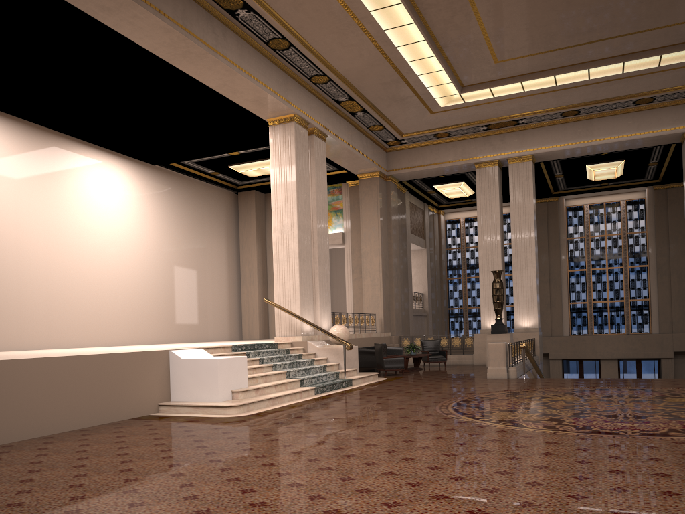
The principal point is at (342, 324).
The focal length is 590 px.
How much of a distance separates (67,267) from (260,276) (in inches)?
302

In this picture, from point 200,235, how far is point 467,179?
966 centimetres

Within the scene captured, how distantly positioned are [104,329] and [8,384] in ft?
30.3

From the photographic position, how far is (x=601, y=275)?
78.5 ft

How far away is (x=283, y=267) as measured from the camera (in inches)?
556

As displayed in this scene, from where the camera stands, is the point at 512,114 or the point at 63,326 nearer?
the point at 63,326

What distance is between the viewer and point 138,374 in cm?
876

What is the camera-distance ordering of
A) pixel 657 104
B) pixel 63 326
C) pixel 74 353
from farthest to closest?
pixel 657 104 > pixel 63 326 > pixel 74 353

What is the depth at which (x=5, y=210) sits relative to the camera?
13238 millimetres

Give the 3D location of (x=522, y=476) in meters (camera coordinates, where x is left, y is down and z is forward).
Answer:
(-1.40, 1.17, 4.57)

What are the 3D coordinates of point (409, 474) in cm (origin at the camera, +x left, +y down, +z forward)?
(-54, 121, 475)

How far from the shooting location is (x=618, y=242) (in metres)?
23.7

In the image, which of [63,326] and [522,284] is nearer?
[63,326]

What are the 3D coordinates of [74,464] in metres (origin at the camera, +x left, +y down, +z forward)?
(2.53, 1.32, 5.56)

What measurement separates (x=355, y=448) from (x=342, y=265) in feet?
75.9

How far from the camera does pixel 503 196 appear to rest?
926 inches

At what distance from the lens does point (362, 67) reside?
1375 centimetres

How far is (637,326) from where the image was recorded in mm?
23423

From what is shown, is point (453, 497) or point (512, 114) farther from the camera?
point (512, 114)

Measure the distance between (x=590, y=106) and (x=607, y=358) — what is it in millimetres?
10384

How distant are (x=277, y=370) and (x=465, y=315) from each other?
53.0 ft

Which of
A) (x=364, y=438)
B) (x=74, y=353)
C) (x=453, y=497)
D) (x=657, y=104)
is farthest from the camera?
(x=657, y=104)

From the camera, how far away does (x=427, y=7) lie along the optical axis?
11516 mm
